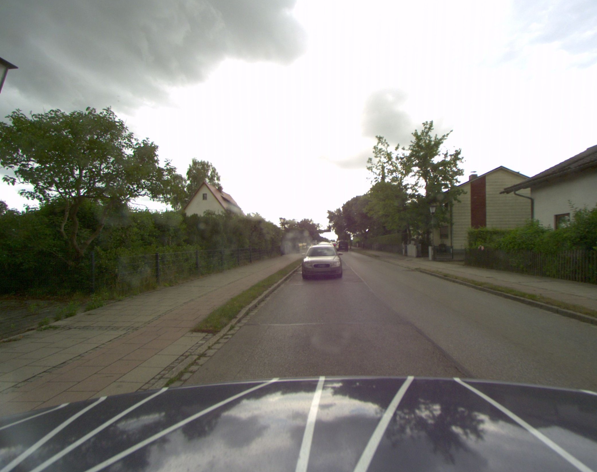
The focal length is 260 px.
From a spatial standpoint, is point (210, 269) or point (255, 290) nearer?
point (255, 290)

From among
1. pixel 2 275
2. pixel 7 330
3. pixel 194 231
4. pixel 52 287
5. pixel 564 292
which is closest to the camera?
pixel 7 330

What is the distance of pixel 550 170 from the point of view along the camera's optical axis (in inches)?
593

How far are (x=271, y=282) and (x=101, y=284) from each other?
4.99m

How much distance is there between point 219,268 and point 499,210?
2657 centimetres

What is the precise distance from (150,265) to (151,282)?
71 centimetres

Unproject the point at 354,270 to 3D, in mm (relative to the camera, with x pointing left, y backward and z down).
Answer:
(-3323, -14787, 1999)

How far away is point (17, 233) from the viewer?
680cm

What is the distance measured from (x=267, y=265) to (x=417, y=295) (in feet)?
37.9

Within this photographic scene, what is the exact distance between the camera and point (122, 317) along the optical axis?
5931 millimetres

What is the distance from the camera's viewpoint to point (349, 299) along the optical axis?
7438 millimetres

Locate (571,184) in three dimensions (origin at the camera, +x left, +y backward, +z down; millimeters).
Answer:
(-13938, -12140, -2609)

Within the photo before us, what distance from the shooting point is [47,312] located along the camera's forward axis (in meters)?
6.27

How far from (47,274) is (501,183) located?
1268 inches

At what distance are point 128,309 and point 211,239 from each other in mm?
7142

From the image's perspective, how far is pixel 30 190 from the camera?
545 centimetres

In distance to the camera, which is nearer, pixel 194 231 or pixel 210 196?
pixel 194 231

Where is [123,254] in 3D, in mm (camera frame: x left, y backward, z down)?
(5166, -8356, 563)

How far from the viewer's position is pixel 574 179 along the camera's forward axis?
11.9 m

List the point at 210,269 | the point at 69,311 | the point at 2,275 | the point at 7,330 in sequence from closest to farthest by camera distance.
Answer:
the point at 7,330
the point at 69,311
the point at 2,275
the point at 210,269

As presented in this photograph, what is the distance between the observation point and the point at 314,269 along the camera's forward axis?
34.8 ft

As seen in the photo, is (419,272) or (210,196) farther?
(210,196)

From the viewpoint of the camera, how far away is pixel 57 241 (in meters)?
8.17
